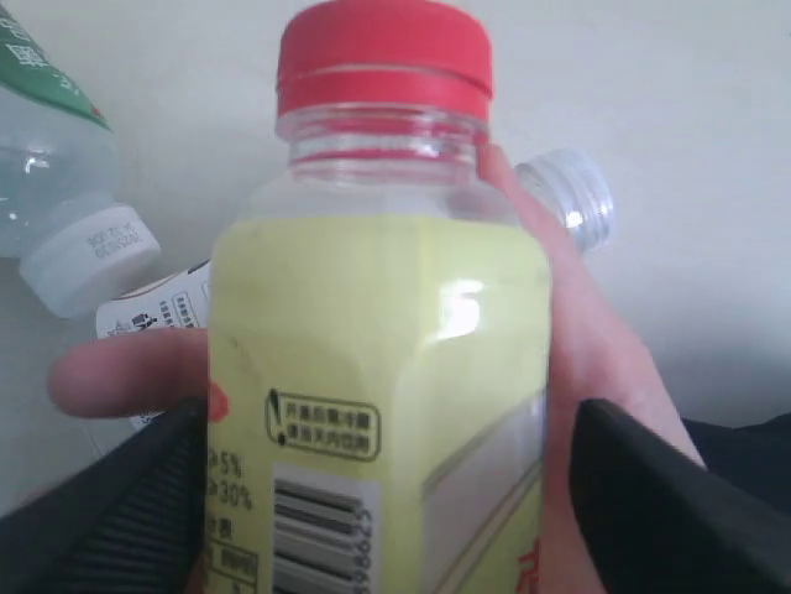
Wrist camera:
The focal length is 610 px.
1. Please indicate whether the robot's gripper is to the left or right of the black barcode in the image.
right
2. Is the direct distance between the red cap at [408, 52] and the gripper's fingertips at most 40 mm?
no
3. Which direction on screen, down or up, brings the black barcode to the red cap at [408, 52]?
up
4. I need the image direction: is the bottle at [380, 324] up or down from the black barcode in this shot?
up
